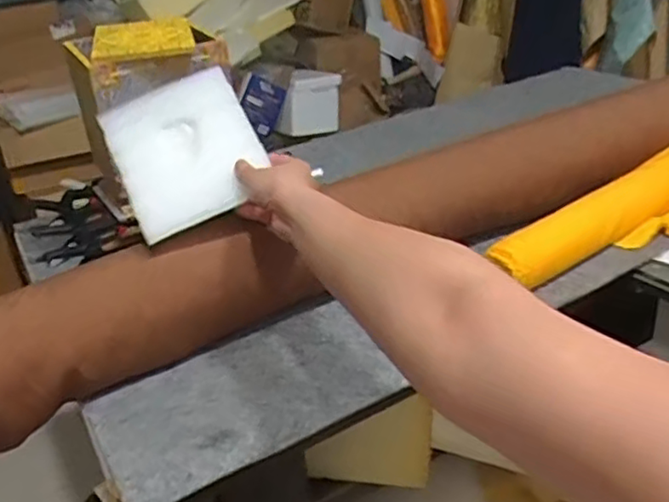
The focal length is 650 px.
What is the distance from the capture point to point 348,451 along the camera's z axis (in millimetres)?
929

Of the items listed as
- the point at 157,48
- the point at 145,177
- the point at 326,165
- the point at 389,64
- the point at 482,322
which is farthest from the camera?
the point at 389,64

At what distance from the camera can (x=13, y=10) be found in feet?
6.781

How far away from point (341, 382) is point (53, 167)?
164.7 centimetres

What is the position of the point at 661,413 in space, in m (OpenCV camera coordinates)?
(0.129, 0.064, 0.256)

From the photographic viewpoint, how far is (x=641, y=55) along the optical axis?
5.880 feet

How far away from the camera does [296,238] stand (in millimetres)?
569

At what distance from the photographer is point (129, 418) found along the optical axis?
0.622 metres

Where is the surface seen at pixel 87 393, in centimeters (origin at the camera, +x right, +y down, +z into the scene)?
(-24.3, 14.0, 64.1)

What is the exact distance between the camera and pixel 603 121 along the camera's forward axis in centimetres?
92.5

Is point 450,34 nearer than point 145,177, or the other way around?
point 145,177

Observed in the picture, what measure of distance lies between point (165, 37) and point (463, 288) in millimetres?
636

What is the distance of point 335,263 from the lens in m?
0.500

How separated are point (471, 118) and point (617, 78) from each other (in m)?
0.359

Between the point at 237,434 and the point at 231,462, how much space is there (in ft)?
0.089

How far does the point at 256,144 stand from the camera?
2.323 ft

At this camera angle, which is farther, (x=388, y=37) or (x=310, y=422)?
(x=388, y=37)

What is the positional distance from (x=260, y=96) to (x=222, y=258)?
1.509m

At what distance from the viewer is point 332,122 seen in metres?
2.251

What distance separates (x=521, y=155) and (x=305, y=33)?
159.2 centimetres

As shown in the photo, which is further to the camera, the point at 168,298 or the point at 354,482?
the point at 354,482

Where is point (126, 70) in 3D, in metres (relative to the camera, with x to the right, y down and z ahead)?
(-0.260, -0.226, 0.814)

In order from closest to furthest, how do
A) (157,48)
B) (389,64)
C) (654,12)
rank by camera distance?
(157,48) < (654,12) < (389,64)
